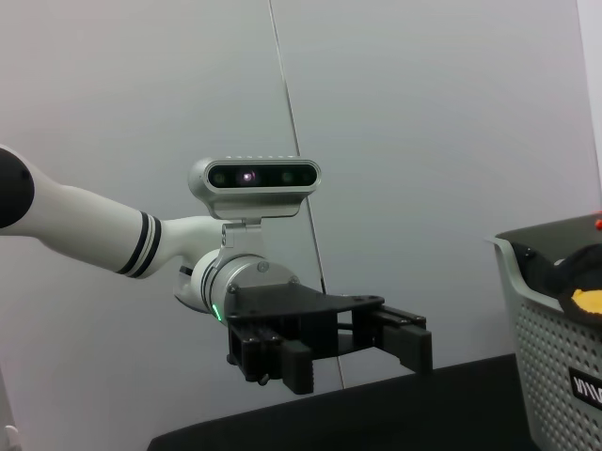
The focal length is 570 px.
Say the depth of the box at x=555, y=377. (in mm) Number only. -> 427
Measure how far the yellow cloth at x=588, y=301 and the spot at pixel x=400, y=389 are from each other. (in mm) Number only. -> 378
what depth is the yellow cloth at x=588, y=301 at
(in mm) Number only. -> 359
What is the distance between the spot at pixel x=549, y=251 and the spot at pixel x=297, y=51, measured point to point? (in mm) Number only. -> 386
